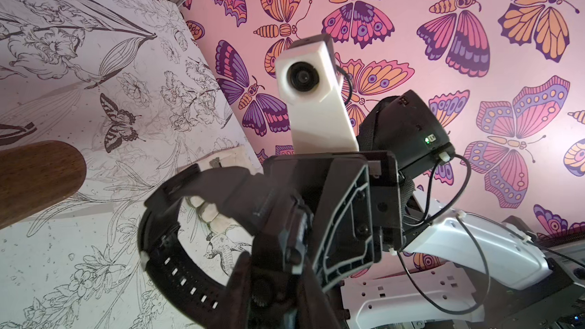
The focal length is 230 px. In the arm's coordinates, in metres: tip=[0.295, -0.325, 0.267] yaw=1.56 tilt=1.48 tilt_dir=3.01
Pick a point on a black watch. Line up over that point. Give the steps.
Black watch: at (171, 272)
Where the gripper would land: (180, 302)
Offset right in the image: about -0.010 m
Offset up in the image: about 0.010 m
Image right, in the arm's axes = (cos(yaw), sin(yaw)) = (cos(1.56), sin(1.56)) = (0.011, 1.000)
Image up, in the arm's axes = (-sin(yaw), cos(yaw)) = (-1.000, 0.011)
Move = offset right * image right + offset up * image up = -0.010 * (0.011, 1.000) + 0.010 * (-1.000, 0.011) = (-0.010, -0.010) m
Goal = tip + move = (0.295, -0.325) + (-0.010, -0.010) = (0.285, -0.335) m
Length of the move = sqrt((-0.010)^2 + (-0.010)^2) = 0.014 m
Lined up already (within 0.02 m)? 0.014 < 0.02, so yes
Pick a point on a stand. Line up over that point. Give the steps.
Stand: at (13, 190)
Where the gripper would land: (180, 302)
Offset right in the image: about -0.084 m
Offset up in the image: about 0.066 m
Image right, in the arm's axes = (cos(yaw), sin(yaw)) = (cos(1.56), sin(1.56)) = (0.011, 1.000)
Image up, in the arm's axes = (-sin(yaw), cos(yaw)) = (-1.000, 0.011)
Move = offset right * image right + offset up * image up = -0.084 * (0.011, 1.000) + 0.066 * (-1.000, 0.011) = (-0.067, -0.083) m
Goal = tip + move = (0.295, -0.325) + (-0.067, -0.083) = (0.228, -0.408) m
Length of the move = sqrt((-0.067)^2 + (-0.083)^2) = 0.107 m
Lined up already (within 0.02 m)? 0.107 >= 0.02, so no
